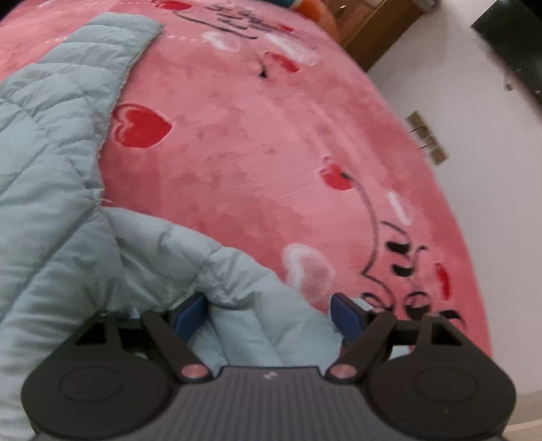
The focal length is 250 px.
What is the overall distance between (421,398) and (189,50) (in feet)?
1.152

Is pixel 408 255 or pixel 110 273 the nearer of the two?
pixel 110 273

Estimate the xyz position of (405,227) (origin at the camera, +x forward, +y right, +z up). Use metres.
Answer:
(0.261, 0.158, 0.012)

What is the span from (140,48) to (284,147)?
20.9cm

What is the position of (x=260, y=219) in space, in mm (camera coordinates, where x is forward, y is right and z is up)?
(185, -6, 13)

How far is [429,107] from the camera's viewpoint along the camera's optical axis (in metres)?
0.975

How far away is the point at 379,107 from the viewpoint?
389mm

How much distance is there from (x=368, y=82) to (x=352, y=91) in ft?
0.418

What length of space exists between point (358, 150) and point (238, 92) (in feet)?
0.519

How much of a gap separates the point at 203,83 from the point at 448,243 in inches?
15.06

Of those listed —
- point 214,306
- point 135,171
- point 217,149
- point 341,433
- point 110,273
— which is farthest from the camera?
point 217,149

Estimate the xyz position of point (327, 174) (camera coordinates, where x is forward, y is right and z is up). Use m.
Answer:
(0.238, 0.058, 0.062)

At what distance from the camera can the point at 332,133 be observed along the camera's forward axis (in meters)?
0.273

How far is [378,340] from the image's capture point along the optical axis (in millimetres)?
73

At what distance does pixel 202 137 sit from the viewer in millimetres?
190

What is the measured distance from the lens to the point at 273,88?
26.3cm

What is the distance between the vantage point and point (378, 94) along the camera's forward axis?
1.393 ft

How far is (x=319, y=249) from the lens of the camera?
0.198 meters

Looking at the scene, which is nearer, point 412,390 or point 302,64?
point 412,390

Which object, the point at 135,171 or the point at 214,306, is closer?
the point at 214,306

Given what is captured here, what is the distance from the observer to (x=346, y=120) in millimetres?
304

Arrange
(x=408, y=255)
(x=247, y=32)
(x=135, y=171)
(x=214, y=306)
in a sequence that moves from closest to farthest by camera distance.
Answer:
(x=214, y=306) < (x=135, y=171) < (x=408, y=255) < (x=247, y=32)

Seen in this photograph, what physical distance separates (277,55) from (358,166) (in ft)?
0.717
